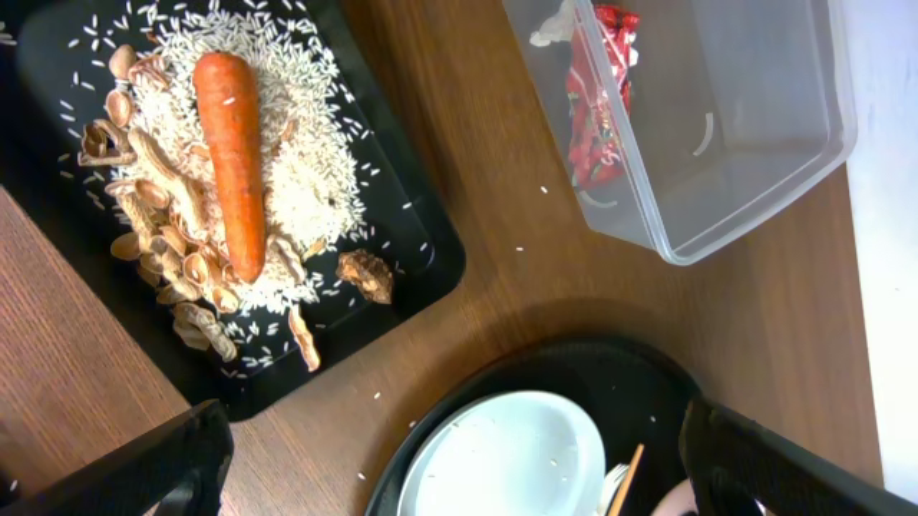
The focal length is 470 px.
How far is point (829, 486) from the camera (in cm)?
6.0
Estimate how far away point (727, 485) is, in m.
0.082
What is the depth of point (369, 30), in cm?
29.9
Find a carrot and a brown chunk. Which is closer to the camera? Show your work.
Carrot: pixel (234, 151), depth ≈ 26.2 cm
Brown chunk: pixel (365, 273), depth ≈ 30.7 cm
Depths: 26.2 < 30.7
Closer to the camera: carrot
